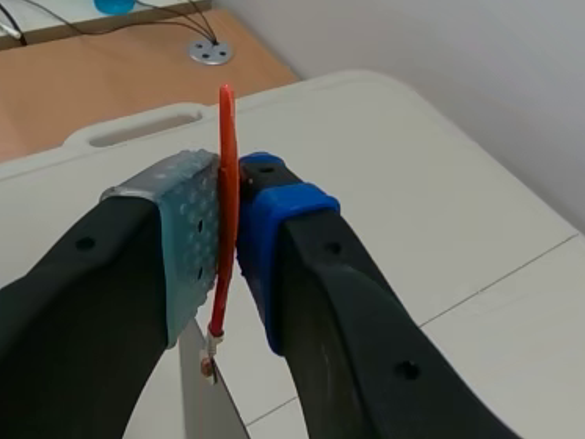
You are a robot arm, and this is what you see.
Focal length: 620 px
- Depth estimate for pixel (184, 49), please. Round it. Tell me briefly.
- Somewhere near 99 centimetres.
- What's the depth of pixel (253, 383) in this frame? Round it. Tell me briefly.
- Its depth is about 39 centimetres.
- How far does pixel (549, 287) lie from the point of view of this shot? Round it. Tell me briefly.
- About 47 centimetres.
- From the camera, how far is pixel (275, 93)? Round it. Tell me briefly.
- It's 58 centimetres away.
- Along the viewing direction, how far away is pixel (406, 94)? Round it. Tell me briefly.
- Somewhere near 62 centimetres.
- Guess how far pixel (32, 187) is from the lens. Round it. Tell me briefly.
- I'd estimate 46 centimetres.
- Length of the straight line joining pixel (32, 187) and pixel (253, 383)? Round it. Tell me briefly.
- It comes to 22 centimetres.
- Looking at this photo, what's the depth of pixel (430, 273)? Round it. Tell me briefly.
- Its depth is about 47 centimetres.
